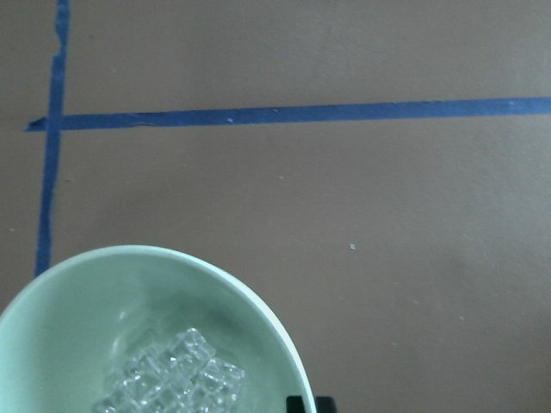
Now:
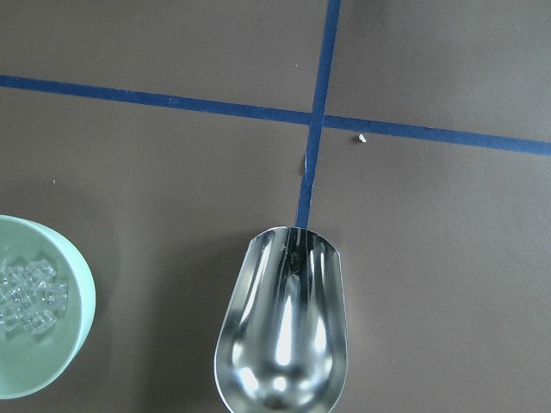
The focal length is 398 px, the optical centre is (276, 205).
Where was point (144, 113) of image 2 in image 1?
[474, 127]
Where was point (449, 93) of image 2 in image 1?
out of view
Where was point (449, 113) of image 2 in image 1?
out of view
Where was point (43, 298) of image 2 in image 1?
out of view
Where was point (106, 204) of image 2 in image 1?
[442, 267]
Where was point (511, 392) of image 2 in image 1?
out of view
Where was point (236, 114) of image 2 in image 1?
out of view
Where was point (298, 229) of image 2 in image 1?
out of view
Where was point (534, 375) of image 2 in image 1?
out of view
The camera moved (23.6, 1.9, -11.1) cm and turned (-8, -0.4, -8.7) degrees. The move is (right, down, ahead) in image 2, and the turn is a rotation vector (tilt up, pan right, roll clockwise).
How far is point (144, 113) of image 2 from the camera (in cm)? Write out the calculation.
Same point in image 1: (474, 127)
Lens distortion: small
With the camera's turn undone = (474, 127) rotated by (8, 0.4, 8.7) degrees = (498, 100)
Disparity in x = 498 - 144 = 354 px
Pixels from centre = 498 - 276 = 222 px
Depth = (focal length × move right - pixels from centre × move ahead) / disparity = (398 × 23.6 - 222 × (-11.1)) / 354 = (9392.8 - (-2464.2)) / 354 = 11857 / 354 = 33.5 cm
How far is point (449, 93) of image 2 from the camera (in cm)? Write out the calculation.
Same point in image 1: out of view, so can't triangulate
Depth ≈ 31.6 cm
